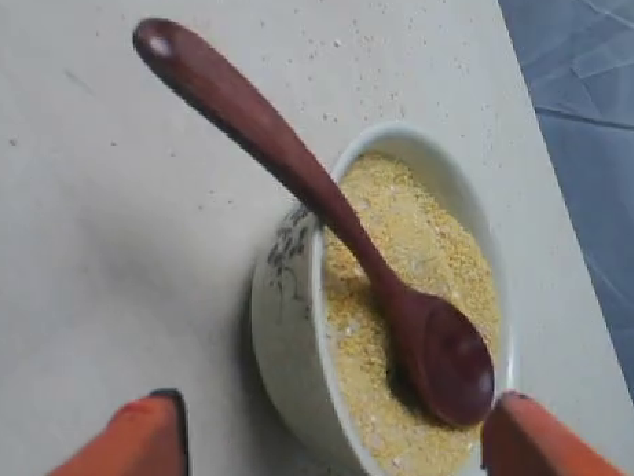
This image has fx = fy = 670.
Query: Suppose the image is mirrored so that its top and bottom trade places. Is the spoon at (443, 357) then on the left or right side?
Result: right
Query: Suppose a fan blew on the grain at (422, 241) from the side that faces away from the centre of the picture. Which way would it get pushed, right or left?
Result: left
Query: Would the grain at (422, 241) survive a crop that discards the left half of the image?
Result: yes
